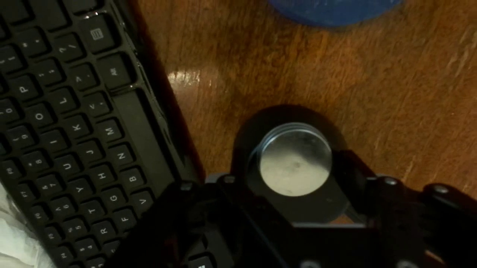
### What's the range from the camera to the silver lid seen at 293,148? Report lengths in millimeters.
The camera is 155 mm from the silver lid seen at 293,148.

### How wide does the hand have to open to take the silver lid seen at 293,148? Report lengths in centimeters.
Probably around 4 cm.

